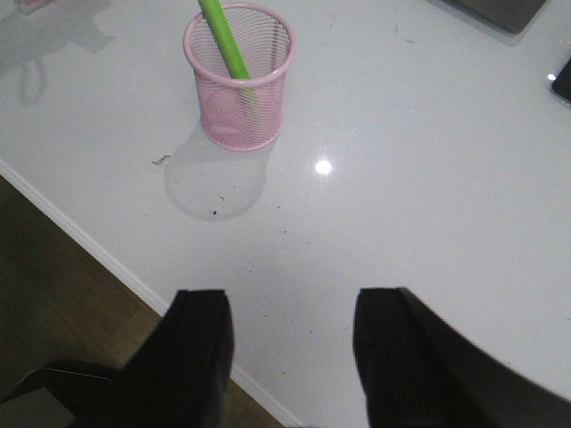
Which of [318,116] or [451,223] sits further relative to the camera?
[318,116]

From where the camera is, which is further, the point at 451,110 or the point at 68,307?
the point at 68,307

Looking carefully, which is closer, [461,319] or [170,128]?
[461,319]

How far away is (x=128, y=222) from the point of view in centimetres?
38.5

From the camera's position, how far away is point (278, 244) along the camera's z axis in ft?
1.26

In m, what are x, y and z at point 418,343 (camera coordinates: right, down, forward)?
(0.028, 0.029, 0.091)

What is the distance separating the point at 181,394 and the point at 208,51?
352mm

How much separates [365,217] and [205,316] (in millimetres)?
318

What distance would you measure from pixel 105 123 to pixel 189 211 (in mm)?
128

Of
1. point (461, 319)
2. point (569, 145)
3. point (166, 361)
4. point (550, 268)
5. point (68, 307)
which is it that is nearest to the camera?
point (166, 361)

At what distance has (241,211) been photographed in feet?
1.30

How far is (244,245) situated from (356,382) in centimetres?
14.2

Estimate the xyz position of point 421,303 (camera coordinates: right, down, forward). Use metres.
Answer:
(0.032, 0.023, 0.102)

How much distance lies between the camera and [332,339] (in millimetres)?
352

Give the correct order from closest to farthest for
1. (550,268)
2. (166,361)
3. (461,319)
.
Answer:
1. (166,361)
2. (461,319)
3. (550,268)

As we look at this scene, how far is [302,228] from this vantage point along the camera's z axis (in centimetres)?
39.4

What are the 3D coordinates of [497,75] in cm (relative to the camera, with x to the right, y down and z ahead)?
(23.9, -14.3, 49.2)

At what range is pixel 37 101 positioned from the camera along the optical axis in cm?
43.5

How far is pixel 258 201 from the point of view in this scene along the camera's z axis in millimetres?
403

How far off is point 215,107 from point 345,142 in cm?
13.8

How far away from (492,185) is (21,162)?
0.44 meters

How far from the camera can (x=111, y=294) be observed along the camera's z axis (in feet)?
3.73

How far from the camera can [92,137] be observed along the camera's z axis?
0.42 m
